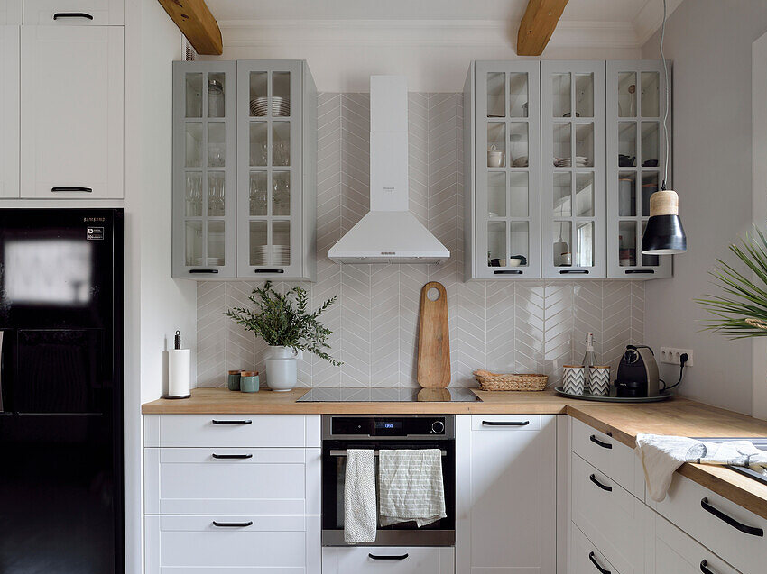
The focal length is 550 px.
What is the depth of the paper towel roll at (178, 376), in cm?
259.8
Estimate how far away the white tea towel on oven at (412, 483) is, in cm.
240.2
